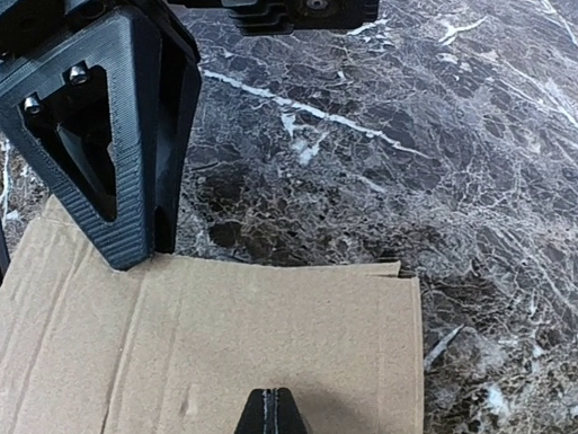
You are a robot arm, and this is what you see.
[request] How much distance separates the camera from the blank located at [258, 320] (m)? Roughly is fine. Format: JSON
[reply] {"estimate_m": 0.11}
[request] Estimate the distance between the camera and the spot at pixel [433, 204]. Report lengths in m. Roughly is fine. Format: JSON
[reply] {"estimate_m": 0.19}
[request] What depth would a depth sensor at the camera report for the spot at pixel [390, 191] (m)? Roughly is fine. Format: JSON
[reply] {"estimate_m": 0.20}
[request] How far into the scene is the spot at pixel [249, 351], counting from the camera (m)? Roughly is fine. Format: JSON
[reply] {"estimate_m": 0.11}
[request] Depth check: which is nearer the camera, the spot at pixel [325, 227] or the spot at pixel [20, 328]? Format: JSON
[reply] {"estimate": "spot at pixel [20, 328]"}
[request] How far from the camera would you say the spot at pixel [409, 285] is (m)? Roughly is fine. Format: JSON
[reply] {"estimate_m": 0.12}
